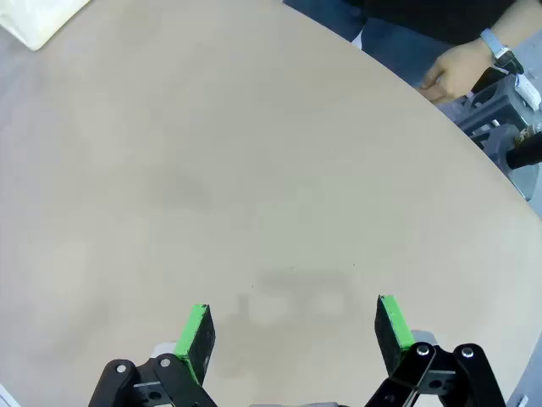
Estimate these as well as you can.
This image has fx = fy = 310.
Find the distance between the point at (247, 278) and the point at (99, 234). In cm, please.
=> ~13.6 centimeters
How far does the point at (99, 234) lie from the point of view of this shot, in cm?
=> Approximately 24.5 centimeters.
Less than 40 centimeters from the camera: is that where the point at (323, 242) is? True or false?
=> True
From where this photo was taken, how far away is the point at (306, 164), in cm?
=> Around 26.2 centimeters.
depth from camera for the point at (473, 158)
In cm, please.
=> Its depth is about 26.3 centimeters.
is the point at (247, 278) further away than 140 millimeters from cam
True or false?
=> True
